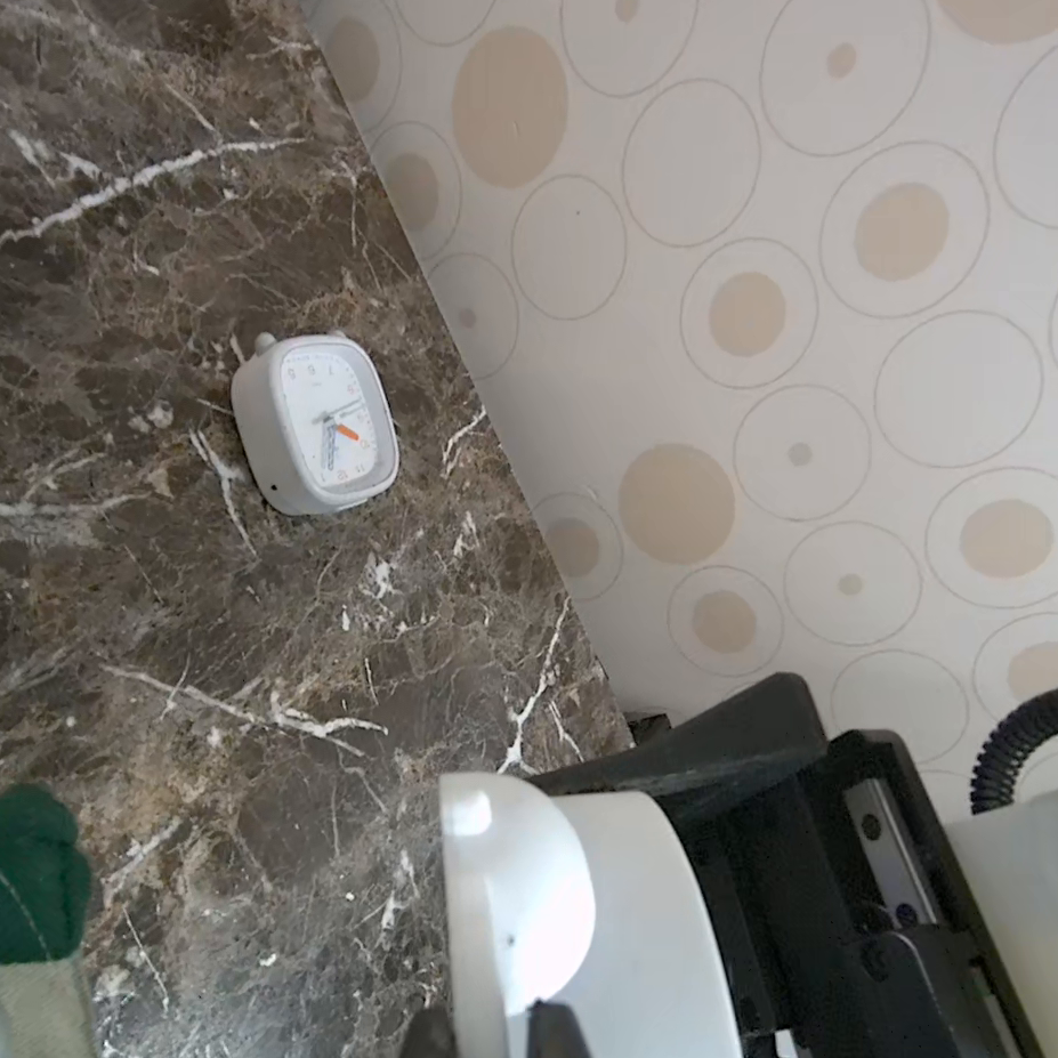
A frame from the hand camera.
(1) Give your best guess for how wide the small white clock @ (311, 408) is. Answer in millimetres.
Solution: roughly 92 millimetres
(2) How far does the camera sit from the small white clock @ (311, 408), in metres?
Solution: roughly 0.426 metres
